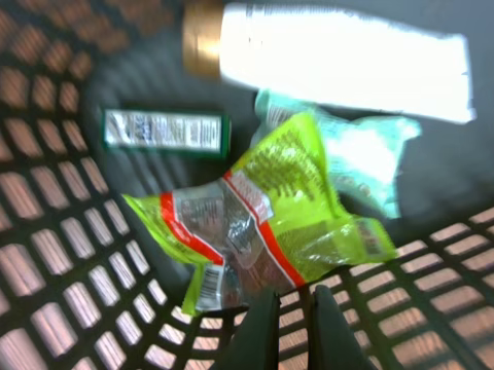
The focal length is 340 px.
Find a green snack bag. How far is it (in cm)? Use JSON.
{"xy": [261, 226], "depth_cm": 24.1}
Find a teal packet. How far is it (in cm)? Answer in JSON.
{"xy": [364, 142], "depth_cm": 24.3}
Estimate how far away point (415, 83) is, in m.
0.246
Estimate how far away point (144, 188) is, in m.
0.273
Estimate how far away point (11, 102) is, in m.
0.194
